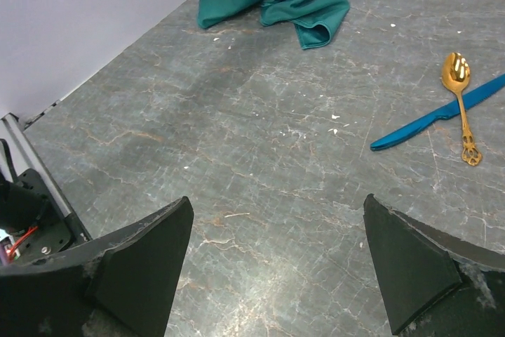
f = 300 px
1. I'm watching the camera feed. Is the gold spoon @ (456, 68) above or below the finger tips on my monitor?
above
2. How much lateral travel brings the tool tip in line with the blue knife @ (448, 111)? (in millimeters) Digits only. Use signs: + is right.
+214
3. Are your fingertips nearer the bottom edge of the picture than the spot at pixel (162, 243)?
no
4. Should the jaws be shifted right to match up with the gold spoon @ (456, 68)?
yes
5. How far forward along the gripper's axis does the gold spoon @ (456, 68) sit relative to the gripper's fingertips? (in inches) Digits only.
10.6
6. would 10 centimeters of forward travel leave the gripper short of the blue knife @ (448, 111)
yes
